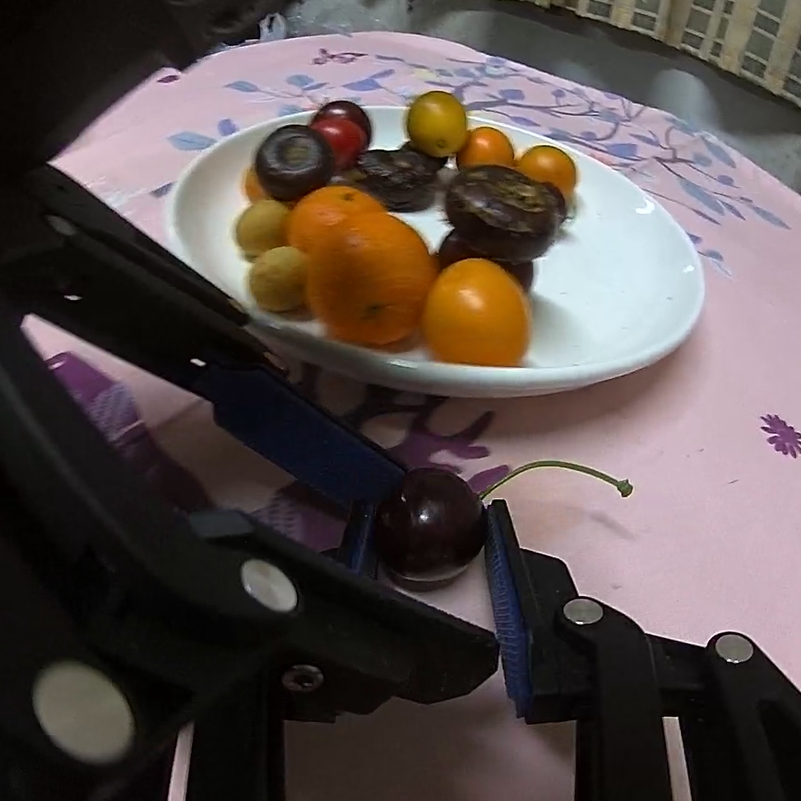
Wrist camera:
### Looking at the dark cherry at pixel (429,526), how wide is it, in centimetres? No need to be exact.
Approximately 3 centimetres.

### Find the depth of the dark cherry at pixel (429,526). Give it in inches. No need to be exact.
It's about 4 inches away.

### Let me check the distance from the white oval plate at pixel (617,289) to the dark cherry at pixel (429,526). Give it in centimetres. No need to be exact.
Somewhere around 17 centimetres.

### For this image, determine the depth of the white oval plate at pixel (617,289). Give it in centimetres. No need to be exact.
23 centimetres from the camera.

